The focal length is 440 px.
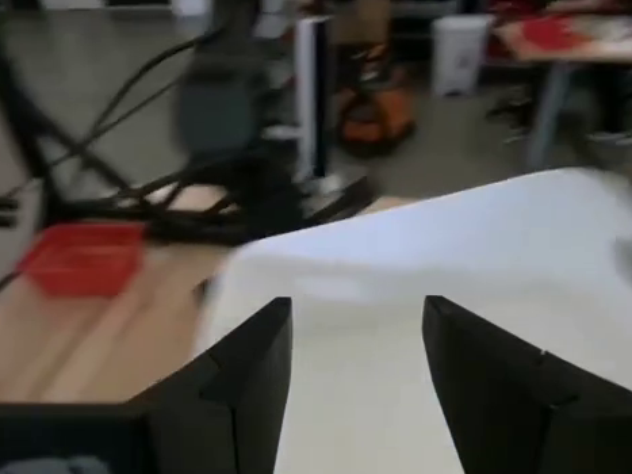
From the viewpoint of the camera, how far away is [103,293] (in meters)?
0.623

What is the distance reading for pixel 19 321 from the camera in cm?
59.8

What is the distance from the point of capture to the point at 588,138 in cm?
311.4

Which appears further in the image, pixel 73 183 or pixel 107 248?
pixel 73 183

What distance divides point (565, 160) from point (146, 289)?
2.968 m

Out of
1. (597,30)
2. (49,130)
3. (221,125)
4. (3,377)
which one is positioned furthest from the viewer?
(597,30)

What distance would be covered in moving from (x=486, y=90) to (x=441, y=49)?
2.508 feet

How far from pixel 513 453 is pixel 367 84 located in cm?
311.1

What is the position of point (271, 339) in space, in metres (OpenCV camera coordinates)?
(-0.008, 0.018, 0.079)

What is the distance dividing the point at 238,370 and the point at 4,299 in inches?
28.51

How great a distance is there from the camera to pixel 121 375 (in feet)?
1.712

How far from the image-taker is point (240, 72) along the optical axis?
12.26 inches

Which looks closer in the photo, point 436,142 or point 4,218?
point 4,218

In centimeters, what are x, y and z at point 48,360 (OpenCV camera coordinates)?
(-33.4, 15.4, 54.0)

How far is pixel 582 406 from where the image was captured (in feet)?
0.184

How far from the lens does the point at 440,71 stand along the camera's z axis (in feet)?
11.014

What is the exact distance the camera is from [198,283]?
2.143ft
